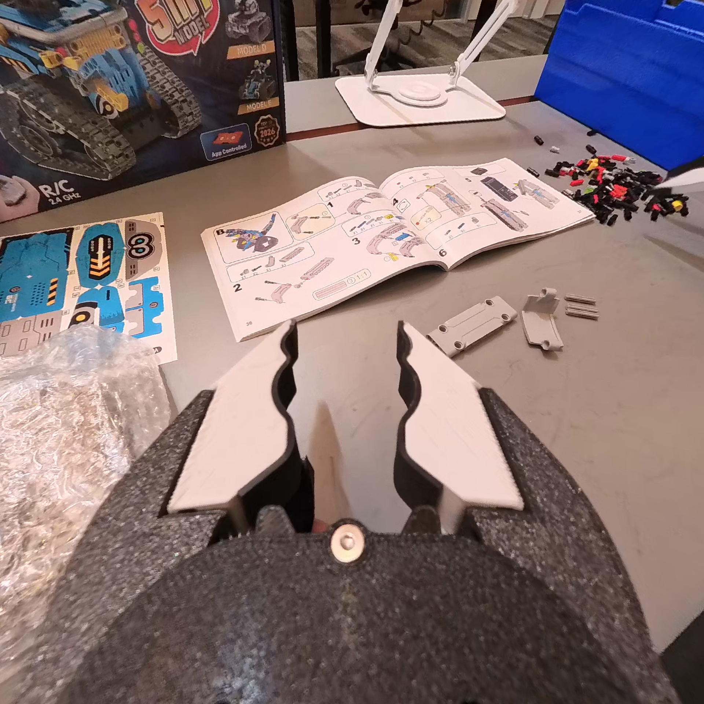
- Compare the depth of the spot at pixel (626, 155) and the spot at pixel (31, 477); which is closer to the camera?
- the spot at pixel (31, 477)
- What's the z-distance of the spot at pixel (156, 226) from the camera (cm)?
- 26 centimeters
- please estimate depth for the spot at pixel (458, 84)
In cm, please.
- 47 centimeters
